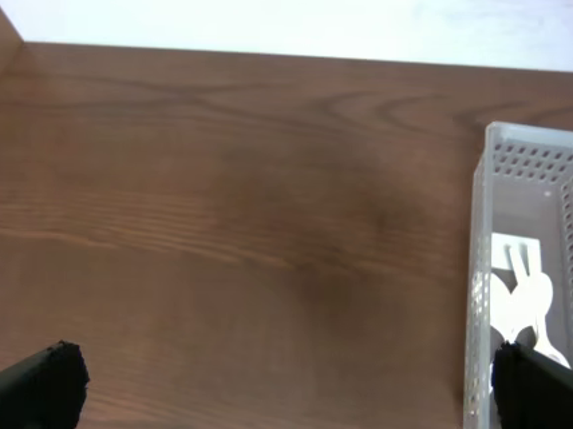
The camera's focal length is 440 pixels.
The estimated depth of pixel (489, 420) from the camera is 0.37 m.
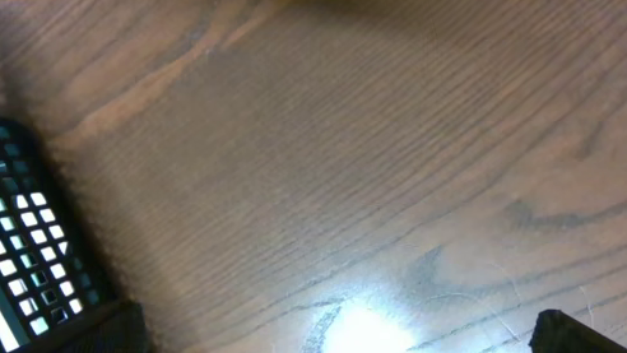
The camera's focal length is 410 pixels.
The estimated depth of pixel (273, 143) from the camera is 0.27 m.
